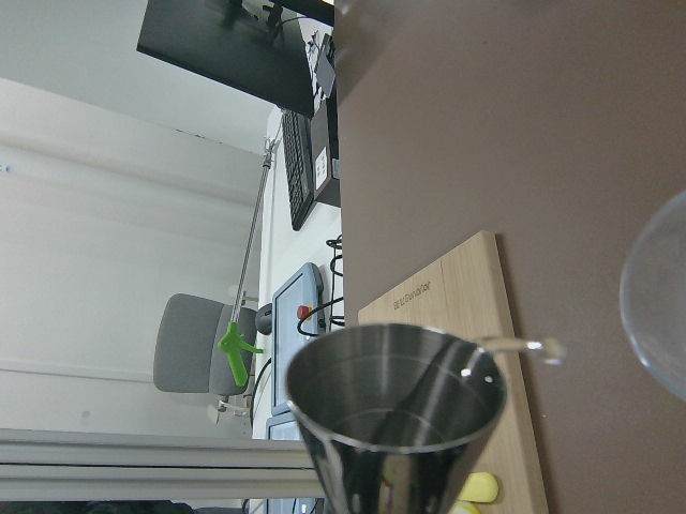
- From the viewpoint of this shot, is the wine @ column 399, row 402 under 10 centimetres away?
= No
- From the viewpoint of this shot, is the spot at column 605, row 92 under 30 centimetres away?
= No
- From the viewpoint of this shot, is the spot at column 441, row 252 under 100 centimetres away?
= Yes
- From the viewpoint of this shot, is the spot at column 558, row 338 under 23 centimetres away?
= No
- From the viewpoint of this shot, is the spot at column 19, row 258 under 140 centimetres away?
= No
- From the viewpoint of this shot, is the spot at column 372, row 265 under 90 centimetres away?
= Yes
